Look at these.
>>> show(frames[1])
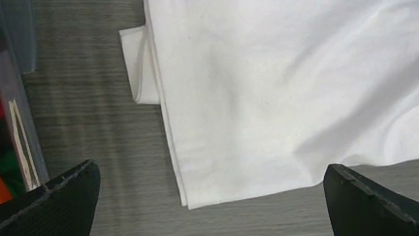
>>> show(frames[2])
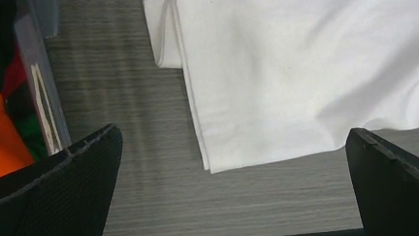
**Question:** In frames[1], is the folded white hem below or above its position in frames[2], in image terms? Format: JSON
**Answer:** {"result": "below"}

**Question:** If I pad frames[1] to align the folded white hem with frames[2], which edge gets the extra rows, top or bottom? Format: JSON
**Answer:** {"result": "bottom"}

